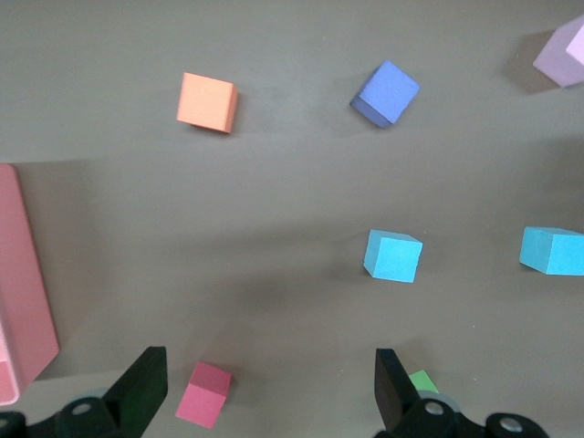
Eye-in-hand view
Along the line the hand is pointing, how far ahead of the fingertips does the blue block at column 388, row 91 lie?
around 30.6cm
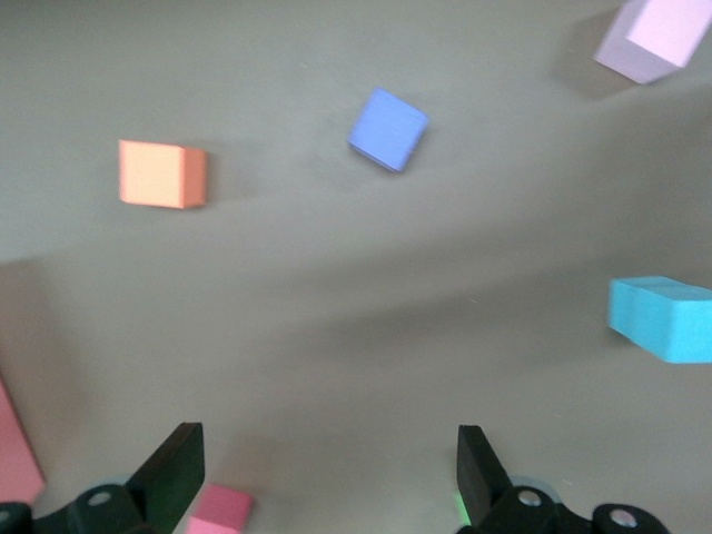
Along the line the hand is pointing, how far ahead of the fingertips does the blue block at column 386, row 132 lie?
around 26.4cm
